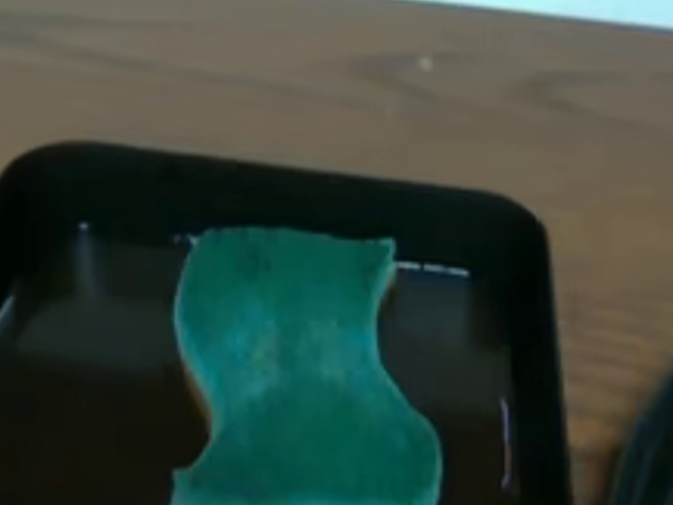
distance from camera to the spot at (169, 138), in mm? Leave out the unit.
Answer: 453
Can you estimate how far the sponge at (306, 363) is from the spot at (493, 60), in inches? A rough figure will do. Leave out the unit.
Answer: 11
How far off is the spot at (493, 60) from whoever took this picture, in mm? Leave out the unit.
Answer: 536
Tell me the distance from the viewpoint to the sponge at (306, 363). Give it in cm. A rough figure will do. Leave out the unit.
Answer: 30
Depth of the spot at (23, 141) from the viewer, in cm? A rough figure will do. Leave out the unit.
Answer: 44
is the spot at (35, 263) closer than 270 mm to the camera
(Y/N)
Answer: N.
